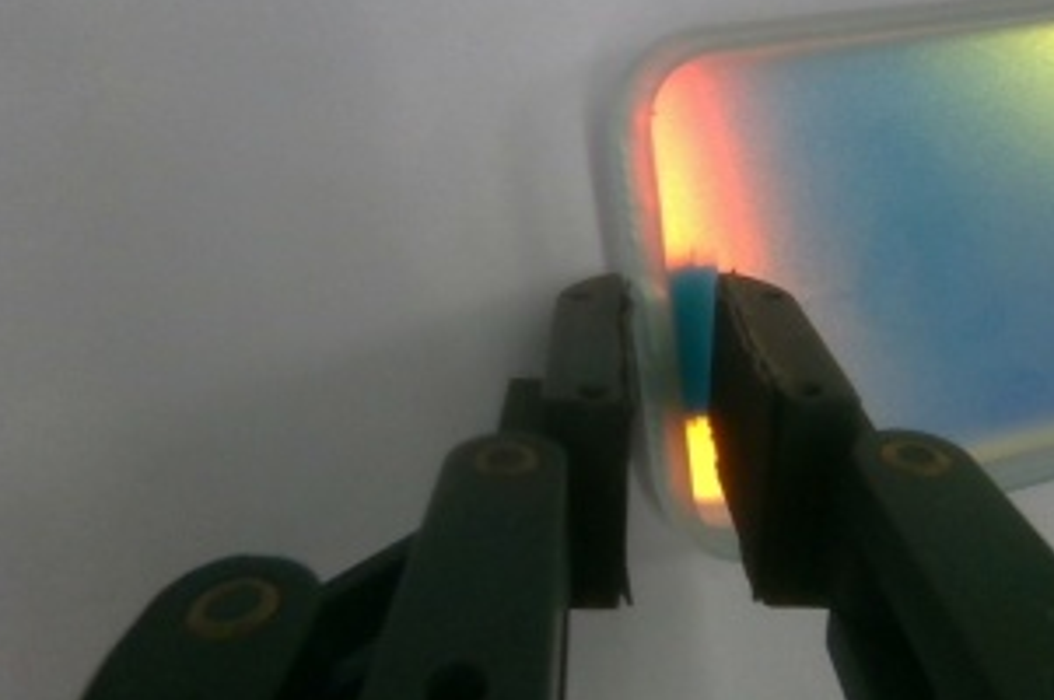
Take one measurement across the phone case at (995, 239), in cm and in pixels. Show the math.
Real size ≈ 7.6 cm
Endpoints: (967, 6), (1026, 482)
Size in the image = √((1026 - 967)² + (482 - 6)²) = 480 px
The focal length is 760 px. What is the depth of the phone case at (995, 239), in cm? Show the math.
Distance from the camera = focal length × real size / size in the image = 760 × 7.6 / 480 = 12.0 cm
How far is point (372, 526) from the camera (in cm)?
11.1
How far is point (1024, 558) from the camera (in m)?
0.056
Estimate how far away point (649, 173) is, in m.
0.112
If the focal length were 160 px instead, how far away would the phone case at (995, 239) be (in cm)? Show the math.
Distance from the camera = focal length × real size / size in the image = 160 × 7.6 / 480 = 2.5 cm
